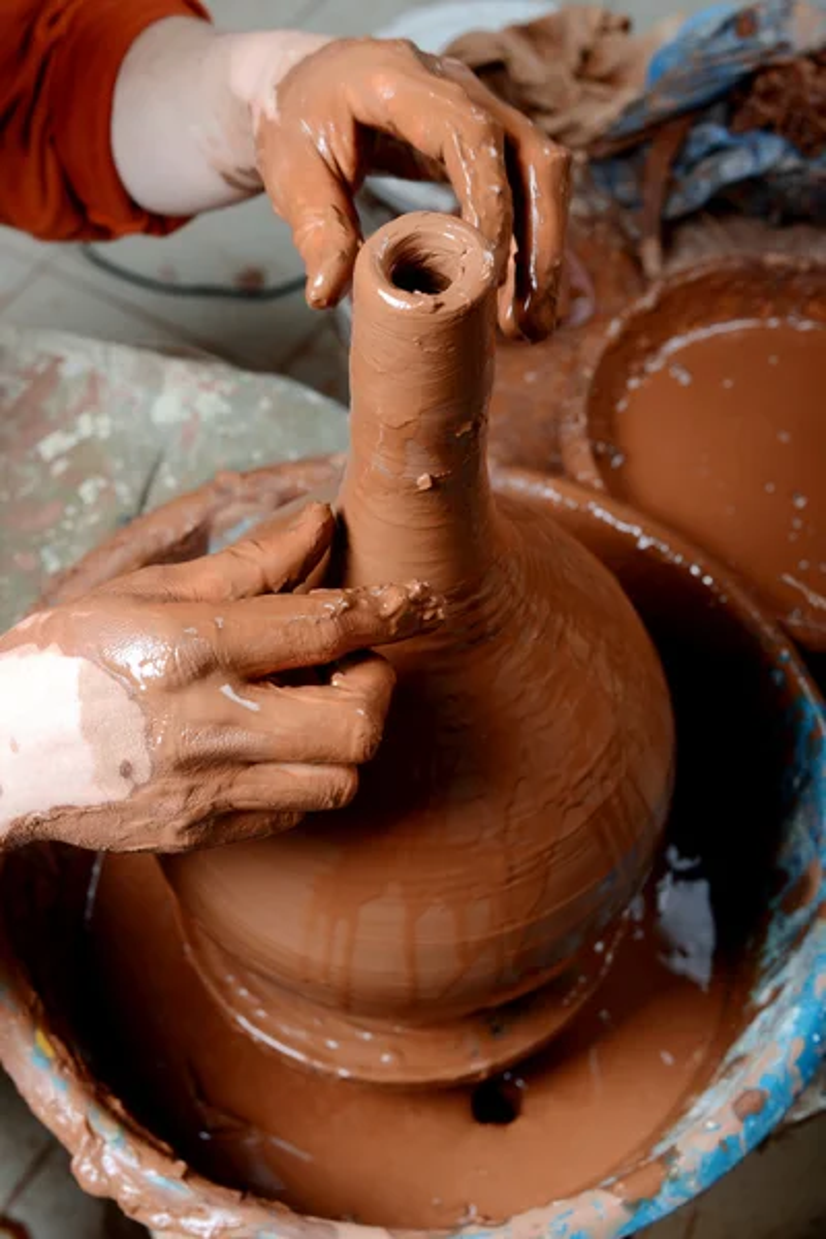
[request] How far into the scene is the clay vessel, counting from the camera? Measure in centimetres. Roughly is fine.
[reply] 59
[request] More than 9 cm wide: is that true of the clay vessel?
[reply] Yes
